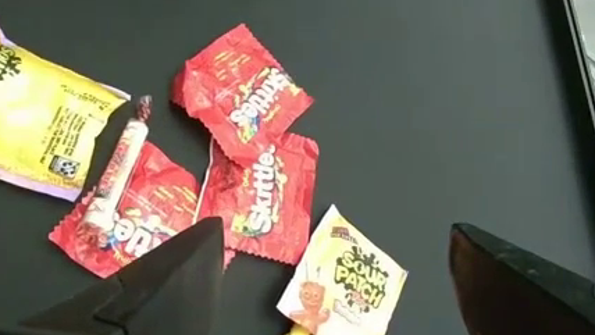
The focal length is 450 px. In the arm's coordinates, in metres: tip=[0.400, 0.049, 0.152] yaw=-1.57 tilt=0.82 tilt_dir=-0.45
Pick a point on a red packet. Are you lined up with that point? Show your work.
Red packet: at (235, 92)
Where the gripper would land if lowered vertically: (199, 286)
Offset right in the picture ≈ 0.010 m
Offset up in the picture ≈ 0.114 m
Picture right, in the arm's axes = (cos(yaw), sin(yaw)) = (cos(-1.57), sin(-1.57)) = (0.001, -1.000)
Picture up, in the arm's axes = (-sin(yaw), cos(yaw)) = (1.000, 0.001)
Move = offset right × picture right + offset up × picture up = 0.010 × (0.001, -1.000) + 0.114 × (1.000, 0.001) = (0.114, -0.010) m
Goal = tip + move = (0.400, 0.049) + (0.114, -0.010) = (0.514, 0.039) m
Length of the move = √(0.114² + (-0.010)²) = 0.114 m
Lined up (within 0.02 m)? 0.114 ≥ 0.02, so no
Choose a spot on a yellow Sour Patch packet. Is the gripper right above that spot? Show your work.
Yellow Sour Patch packet: at (13, 129)
Where the gripper would land if lowered vertically: (199, 286)
Offset right in the picture ≈ -0.098 m
Offset up in the picture ≈ 0.066 m
Picture right, in the arm's axes = (cos(yaw), sin(yaw)) = (cos(-1.57), sin(-1.57)) = (0.001, -1.000)
Picture up, in the arm's axes = (-sin(yaw), cos(yaw)) = (1.000, 0.001)
Move = offset right × picture right + offset up × picture up = -0.098 × (0.001, -1.000) + 0.066 × (1.000, 0.001) = (0.066, 0.098) m
Goal = tip + move = (0.400, 0.049) + (0.066, 0.098) = (0.466, 0.147) m
Length of the move = √(0.066² + 0.098²) = 0.118 m
Lined up (within 0.02 m)? 0.118 ≥ 0.02, so no
